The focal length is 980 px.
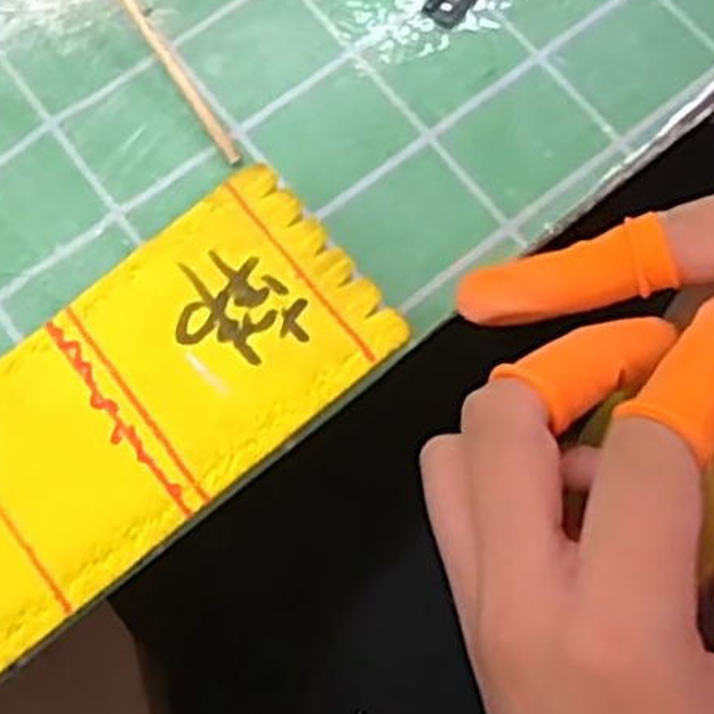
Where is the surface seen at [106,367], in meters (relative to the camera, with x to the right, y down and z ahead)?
(-0.070, 0.003, 0.268)

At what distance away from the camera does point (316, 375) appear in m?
0.28

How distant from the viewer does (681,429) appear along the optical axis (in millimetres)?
239

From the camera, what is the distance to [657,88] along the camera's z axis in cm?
33.4

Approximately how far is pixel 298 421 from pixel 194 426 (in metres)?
0.03

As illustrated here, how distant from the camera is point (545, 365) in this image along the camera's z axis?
26.3 cm

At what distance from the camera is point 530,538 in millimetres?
248

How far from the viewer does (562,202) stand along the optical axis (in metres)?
0.32

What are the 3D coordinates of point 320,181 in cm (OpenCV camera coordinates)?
(-1.2, -5.7, 31.2)

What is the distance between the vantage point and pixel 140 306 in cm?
27.2

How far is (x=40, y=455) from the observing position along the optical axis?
0.26 meters

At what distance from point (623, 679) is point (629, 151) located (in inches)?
6.70

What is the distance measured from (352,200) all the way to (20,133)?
4.33 inches

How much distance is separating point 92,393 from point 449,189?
0.13m

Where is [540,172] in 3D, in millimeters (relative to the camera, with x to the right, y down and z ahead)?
(57, -60, 323)

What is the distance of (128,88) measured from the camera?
30.8cm

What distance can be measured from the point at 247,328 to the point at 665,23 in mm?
180
